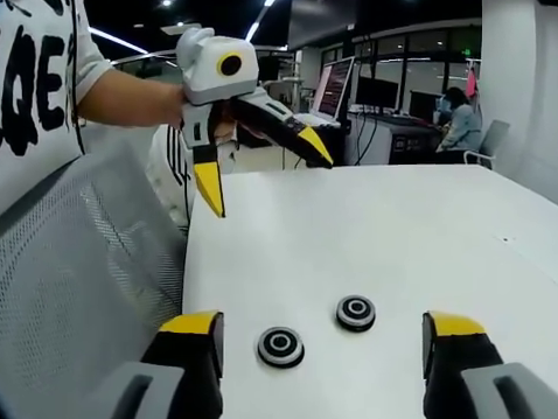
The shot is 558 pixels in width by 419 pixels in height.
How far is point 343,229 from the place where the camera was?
0.414 meters

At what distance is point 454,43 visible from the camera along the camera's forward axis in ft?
7.111

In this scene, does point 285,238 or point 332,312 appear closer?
point 332,312

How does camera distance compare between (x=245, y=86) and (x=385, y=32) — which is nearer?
(x=245, y=86)

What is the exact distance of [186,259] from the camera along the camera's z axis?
34.1 cm

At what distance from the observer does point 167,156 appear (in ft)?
2.377

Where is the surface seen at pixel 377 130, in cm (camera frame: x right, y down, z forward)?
(86.3, -70.9, 199.0)

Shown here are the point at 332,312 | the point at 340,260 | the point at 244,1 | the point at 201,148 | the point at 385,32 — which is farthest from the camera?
the point at 385,32

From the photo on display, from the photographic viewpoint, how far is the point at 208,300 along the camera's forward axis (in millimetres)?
275

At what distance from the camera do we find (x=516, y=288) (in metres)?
0.230

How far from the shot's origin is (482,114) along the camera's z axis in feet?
5.261

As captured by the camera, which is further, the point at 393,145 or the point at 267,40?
the point at 267,40

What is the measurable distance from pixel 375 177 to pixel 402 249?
13.08 inches

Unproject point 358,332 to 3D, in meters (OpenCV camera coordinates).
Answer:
(0.080, 0.131, 0.229)

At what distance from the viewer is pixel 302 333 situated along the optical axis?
0.234 meters

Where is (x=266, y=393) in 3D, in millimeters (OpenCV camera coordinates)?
(-18, 162, 173)

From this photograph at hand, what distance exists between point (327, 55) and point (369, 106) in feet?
7.626

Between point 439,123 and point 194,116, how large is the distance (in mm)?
2547

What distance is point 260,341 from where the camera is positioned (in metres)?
0.210

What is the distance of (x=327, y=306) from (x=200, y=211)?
0.311 metres

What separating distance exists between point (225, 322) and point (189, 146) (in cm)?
18.6

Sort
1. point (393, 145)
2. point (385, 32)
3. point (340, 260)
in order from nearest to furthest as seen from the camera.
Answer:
point (340, 260) < point (393, 145) < point (385, 32)

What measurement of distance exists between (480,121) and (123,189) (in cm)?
235.4
